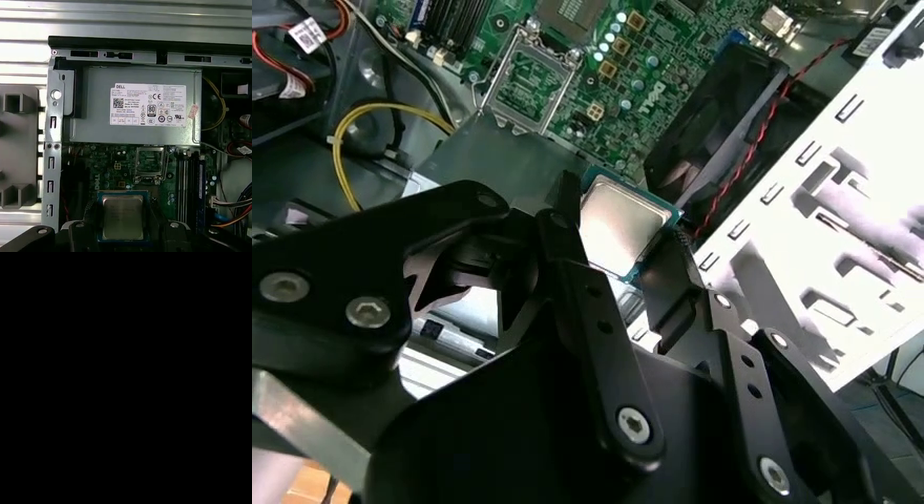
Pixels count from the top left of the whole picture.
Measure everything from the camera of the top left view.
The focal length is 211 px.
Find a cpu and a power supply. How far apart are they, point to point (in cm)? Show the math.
Cpu: at (123, 215), depth: about 15.0 cm
Power supply: at (137, 108), depth: about 21.3 cm
Gap in the image plane: about 8.4 cm
Depth gap = 21.3 - 15.0 = 6.3 cm
Straight-line distance = sqrt(gap in the image plane^2 + depth gap^2) = sqrt(8.4^2 + 6.3^2) = 10.5 cm
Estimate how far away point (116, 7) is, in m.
0.380
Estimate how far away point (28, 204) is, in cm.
35.4
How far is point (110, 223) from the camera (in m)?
0.150
